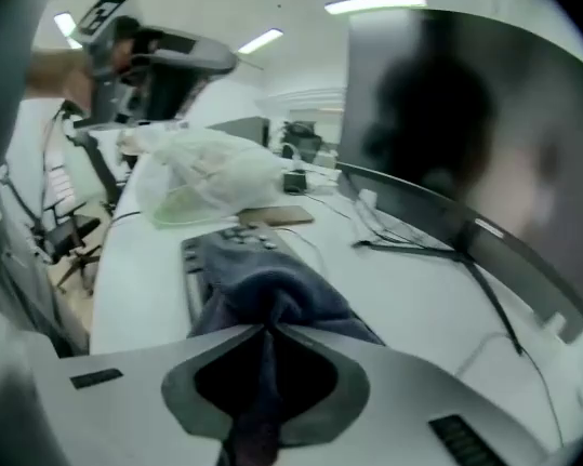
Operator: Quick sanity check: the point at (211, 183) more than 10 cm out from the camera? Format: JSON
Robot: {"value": true}
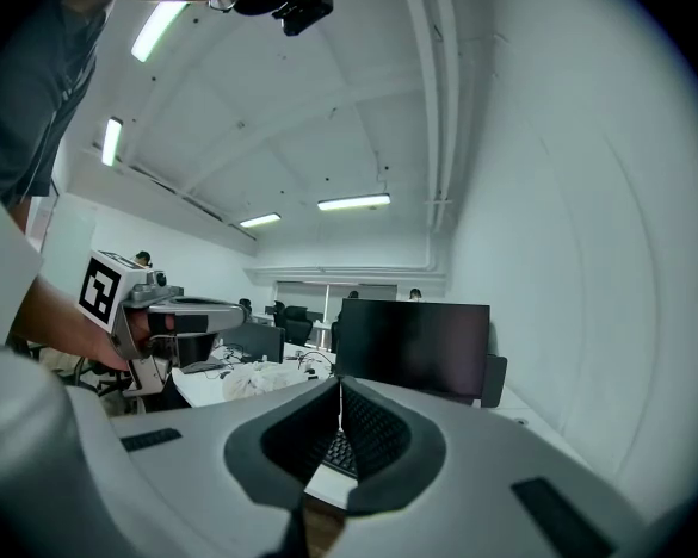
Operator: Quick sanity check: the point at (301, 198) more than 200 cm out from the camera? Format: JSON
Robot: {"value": true}
